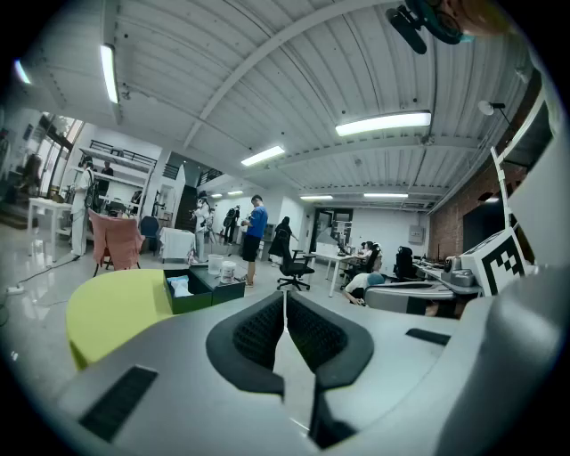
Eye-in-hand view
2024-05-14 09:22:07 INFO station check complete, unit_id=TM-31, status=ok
Can you tell me which is farther away, the point at (266, 199) or the point at (353, 136)?

The point at (266, 199)

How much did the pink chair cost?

The photo can't show that.

Not the pixel distance, the real one: how far is the point at (353, 136) from the office chair near (292, 263)?

About 2.75 m

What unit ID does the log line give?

The log line gives the unit ID as TM-31.

Estimate depth: the office chair near (292, 263).

About 2.58 m

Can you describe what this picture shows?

A wide-angle view past a dark gripper shows a bright workshop or office with desks, chairs, a yellow-green surface, and several people, including one standing in a blue top.

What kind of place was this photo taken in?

It was taken indoors, in a large open workspace with a white metal ceiling and long lights.

